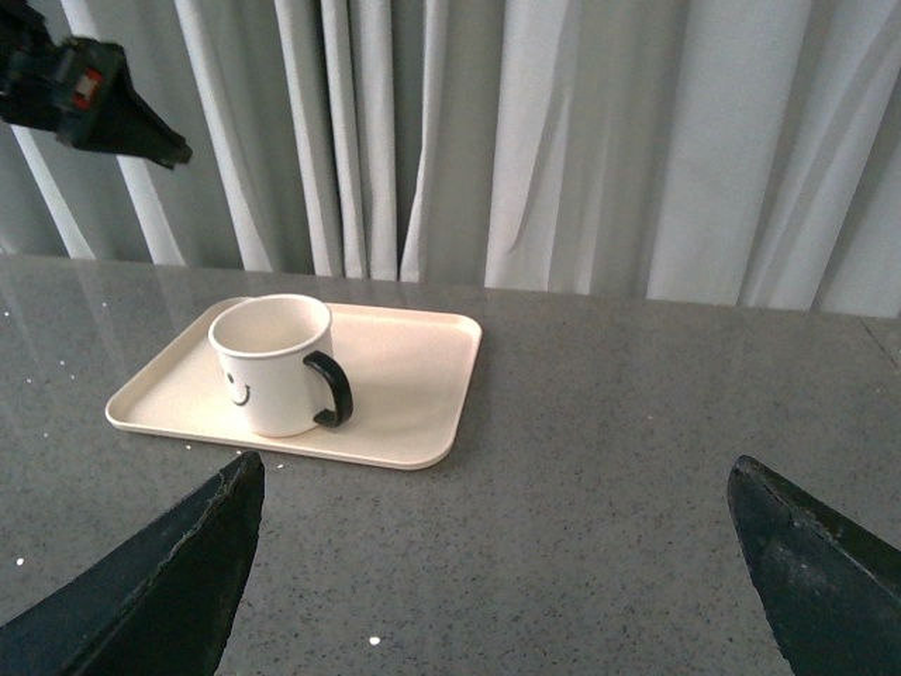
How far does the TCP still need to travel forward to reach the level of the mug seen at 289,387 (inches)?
Approx. 11.1 in
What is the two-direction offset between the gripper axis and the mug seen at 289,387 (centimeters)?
13.4 cm to the left / 17.6 cm down
